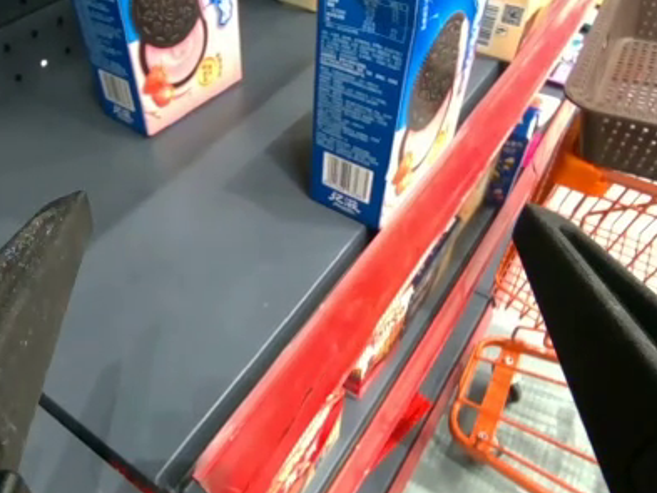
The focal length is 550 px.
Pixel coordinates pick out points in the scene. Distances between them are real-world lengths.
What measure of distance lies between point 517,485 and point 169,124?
1.029 m

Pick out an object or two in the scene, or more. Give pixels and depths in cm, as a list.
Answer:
- grey shelf (162, 228): 28.8 cm

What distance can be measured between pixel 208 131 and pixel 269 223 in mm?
87

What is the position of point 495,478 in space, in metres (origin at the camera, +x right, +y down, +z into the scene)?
(0.316, 0.447, 1.098)

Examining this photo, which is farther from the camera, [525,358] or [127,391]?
[525,358]

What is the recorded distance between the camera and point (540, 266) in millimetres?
121

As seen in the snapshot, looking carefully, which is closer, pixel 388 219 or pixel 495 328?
pixel 388 219

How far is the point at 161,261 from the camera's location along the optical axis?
10.77 inches

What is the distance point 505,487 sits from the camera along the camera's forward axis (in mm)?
1090

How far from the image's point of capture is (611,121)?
1.732 feet

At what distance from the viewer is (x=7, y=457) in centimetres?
7.9

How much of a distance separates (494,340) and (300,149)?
36.37 inches

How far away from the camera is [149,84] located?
324 millimetres

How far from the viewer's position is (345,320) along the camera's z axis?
0.282 metres

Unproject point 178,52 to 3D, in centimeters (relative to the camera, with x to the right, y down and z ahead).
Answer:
(-9.4, -12.0, 33.3)

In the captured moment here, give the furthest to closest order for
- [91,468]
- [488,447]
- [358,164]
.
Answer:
[488,447] → [358,164] → [91,468]

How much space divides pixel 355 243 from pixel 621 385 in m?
0.212

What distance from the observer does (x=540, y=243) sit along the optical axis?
0.398 feet
